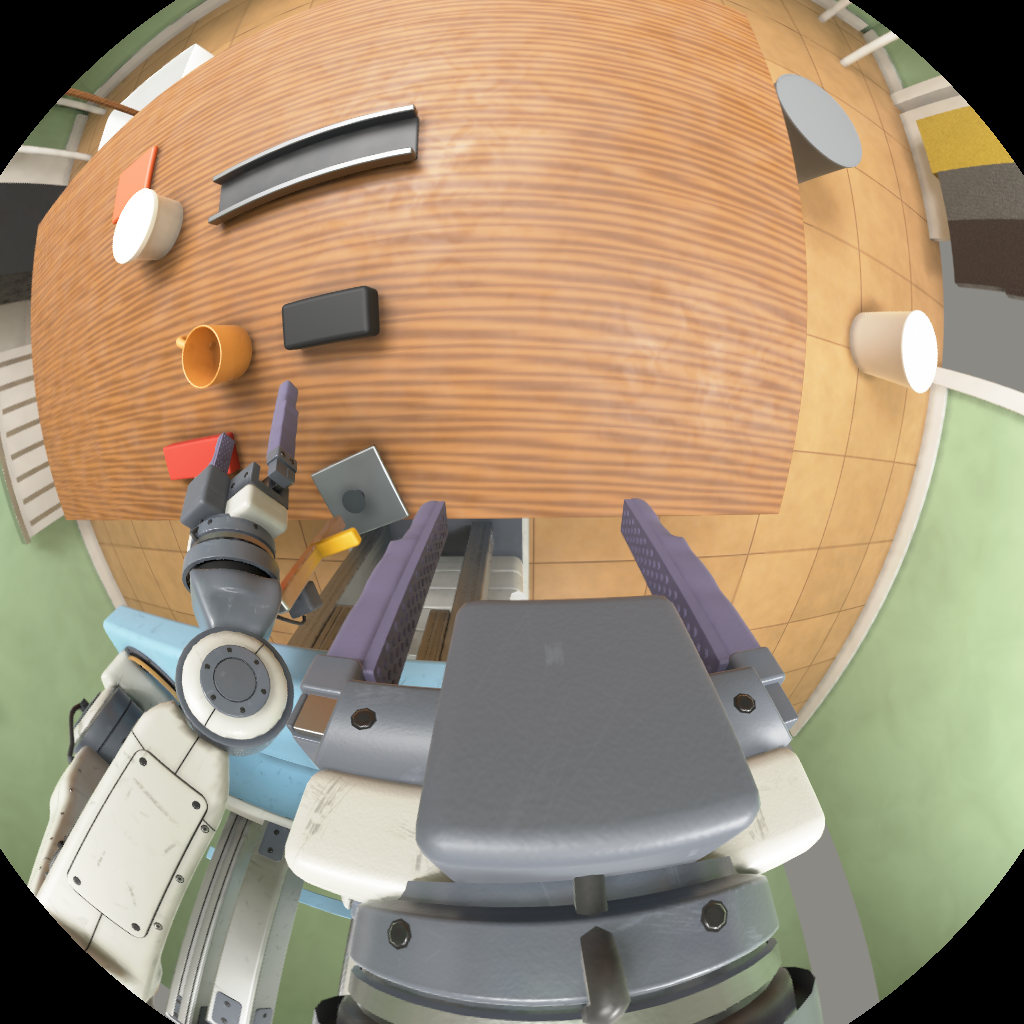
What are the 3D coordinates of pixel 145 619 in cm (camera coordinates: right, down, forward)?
(-42.3, 12.4, 26.2)

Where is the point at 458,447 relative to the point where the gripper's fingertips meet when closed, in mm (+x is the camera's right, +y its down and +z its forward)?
(-66, -69, 207)

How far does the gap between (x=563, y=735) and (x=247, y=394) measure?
0.48 meters

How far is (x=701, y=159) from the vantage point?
227 mm

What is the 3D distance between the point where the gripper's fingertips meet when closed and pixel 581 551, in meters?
1.17

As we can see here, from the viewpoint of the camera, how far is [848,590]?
1.41m

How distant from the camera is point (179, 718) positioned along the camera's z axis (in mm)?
103

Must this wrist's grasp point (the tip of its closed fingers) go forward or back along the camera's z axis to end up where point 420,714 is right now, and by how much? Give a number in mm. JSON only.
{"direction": "back", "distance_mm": 114}

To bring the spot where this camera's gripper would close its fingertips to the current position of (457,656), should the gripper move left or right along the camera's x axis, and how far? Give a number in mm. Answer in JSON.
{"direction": "left", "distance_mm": 17}

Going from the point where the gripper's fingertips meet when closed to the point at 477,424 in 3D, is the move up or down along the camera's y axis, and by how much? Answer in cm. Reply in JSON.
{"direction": "up", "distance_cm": 9.0}

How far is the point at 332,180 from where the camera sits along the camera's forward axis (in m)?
0.24

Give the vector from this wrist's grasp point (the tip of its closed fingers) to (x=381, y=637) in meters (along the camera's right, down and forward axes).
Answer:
(-0.044, 0.030, -0.082)

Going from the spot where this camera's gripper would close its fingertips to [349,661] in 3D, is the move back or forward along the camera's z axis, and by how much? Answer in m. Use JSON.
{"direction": "back", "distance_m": 0.095}

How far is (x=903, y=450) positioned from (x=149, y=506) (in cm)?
265.7

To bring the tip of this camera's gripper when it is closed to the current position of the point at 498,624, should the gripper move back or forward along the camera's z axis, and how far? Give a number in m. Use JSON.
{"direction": "back", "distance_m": 0.123}

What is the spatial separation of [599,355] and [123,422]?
720mm

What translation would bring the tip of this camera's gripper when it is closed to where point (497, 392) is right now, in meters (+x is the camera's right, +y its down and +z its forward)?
(-0.025, -0.120, 0.183)

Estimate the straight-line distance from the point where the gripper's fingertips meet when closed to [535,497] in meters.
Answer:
0.23

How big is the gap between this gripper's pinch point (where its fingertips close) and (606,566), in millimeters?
1229

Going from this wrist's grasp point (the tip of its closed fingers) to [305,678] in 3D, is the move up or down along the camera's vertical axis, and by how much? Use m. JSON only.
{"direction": "down", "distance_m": 0.035}
